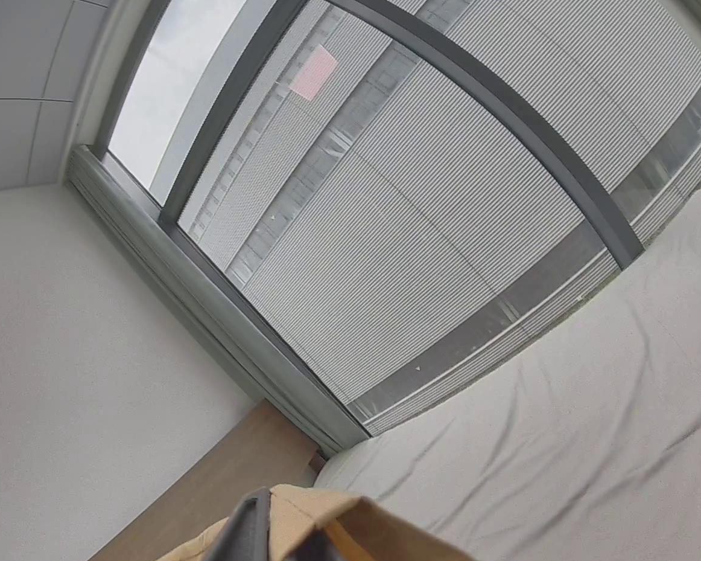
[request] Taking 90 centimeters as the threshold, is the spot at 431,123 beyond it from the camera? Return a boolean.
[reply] true
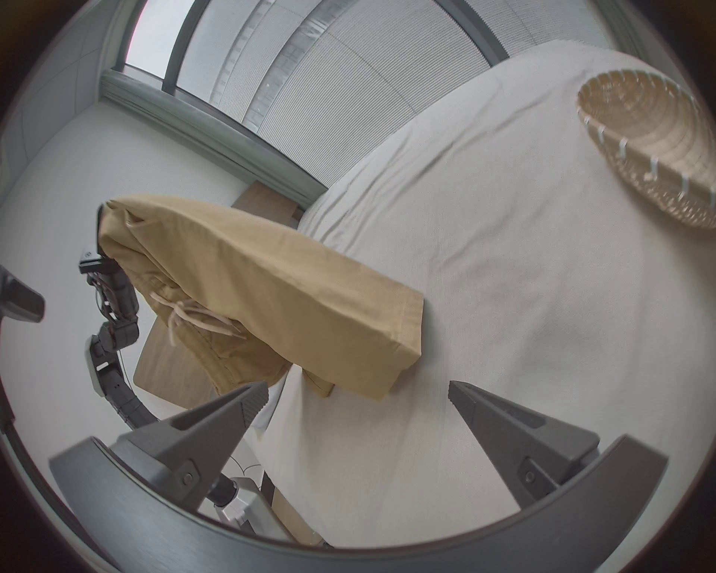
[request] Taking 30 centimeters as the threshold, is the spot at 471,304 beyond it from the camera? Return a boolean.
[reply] false
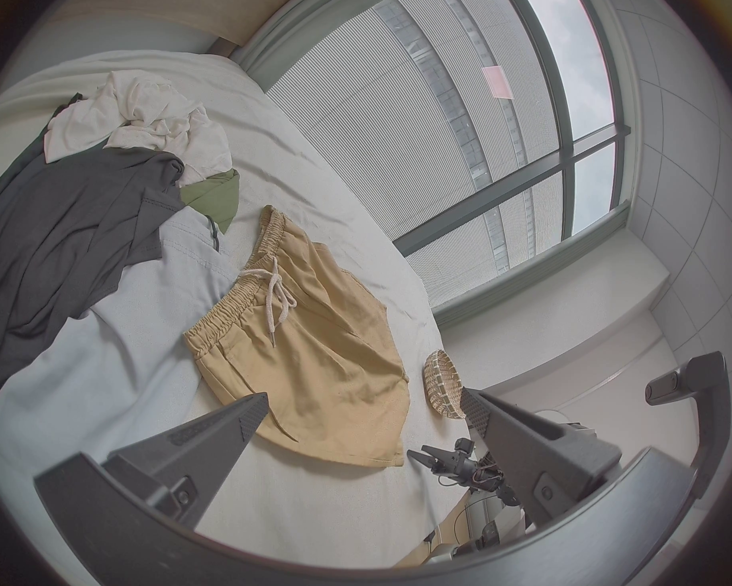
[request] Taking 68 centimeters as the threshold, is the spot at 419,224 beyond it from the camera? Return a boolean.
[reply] true
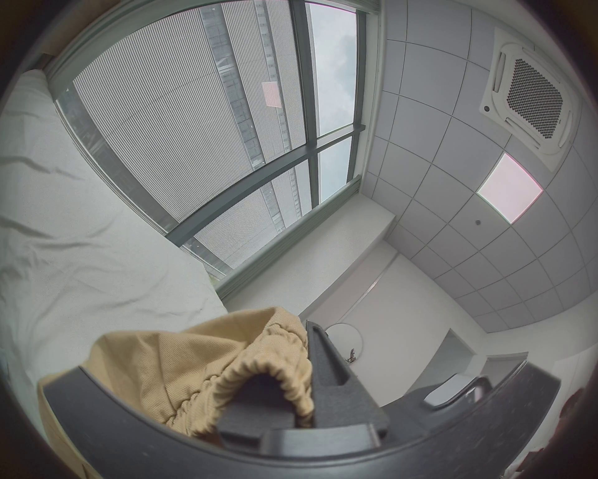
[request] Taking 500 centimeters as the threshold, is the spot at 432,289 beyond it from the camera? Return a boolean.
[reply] false
